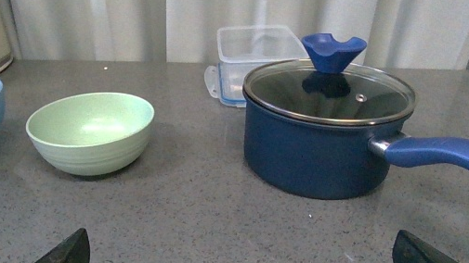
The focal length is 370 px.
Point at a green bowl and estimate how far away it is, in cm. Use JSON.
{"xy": [90, 132], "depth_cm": 45.3}
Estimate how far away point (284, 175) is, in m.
0.364
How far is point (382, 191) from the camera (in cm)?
37.6
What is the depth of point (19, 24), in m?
0.722
